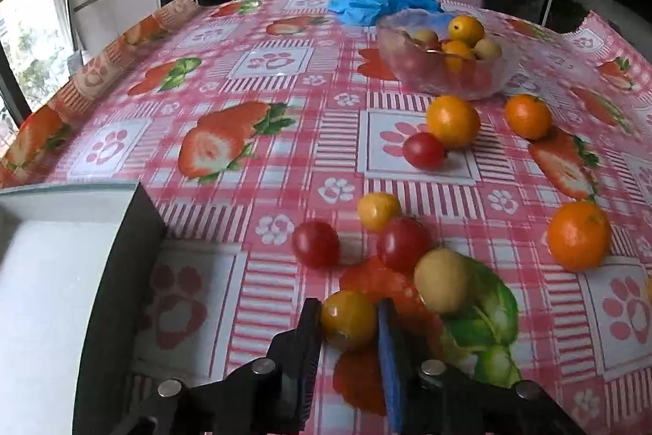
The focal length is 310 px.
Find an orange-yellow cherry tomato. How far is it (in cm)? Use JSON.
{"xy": [348, 318], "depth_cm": 11.2}
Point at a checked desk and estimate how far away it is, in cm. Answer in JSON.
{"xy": [266, 136], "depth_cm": 20.0}
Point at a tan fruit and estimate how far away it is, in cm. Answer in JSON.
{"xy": [442, 281], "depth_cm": 11.8}
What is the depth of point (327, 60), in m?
0.269
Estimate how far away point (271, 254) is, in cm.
14.8
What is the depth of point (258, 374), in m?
0.073
